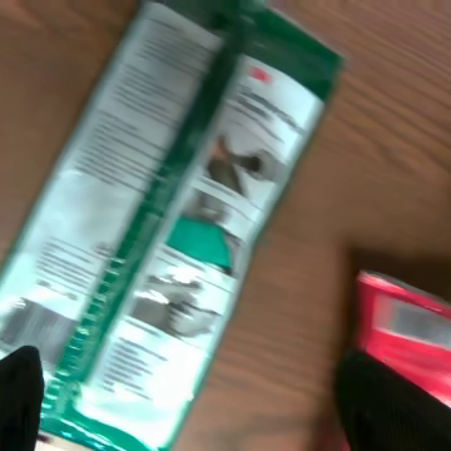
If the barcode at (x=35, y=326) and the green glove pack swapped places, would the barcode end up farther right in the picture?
Yes.
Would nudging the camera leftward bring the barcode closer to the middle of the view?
Yes.
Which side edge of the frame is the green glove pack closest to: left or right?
Left.
